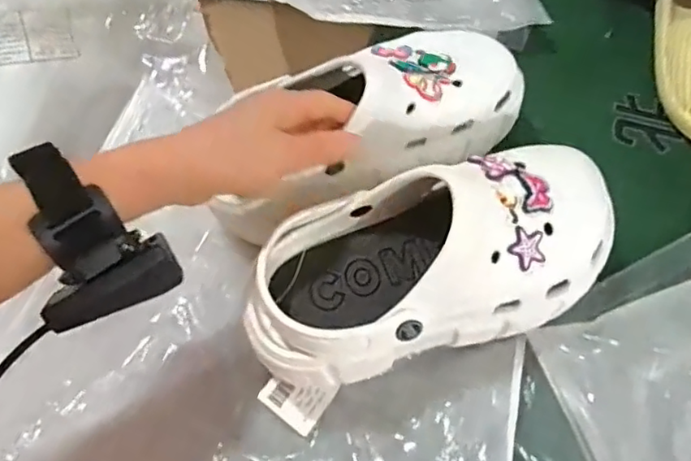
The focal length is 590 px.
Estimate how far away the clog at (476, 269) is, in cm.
36.9
